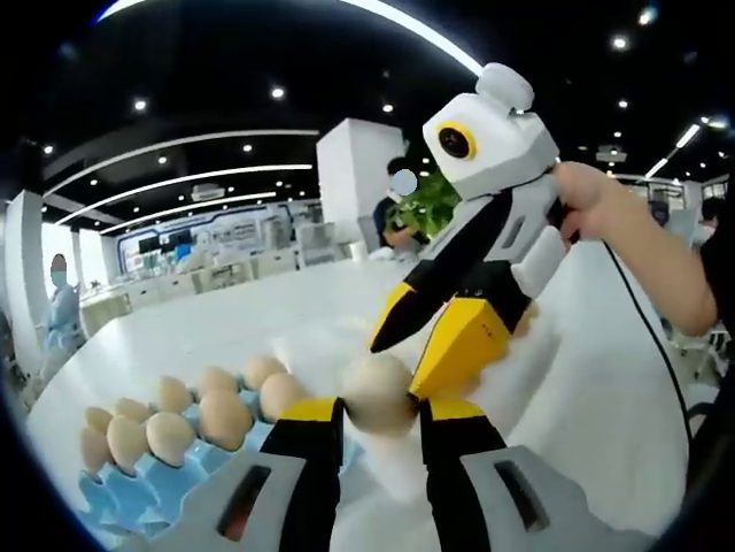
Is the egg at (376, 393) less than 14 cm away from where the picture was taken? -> Yep.
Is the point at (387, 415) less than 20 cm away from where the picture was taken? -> Yep.
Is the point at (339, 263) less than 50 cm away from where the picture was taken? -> Nope.
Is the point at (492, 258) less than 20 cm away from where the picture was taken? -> Yep.
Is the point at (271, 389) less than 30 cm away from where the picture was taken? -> Yep.
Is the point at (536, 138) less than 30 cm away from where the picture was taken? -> Yep.
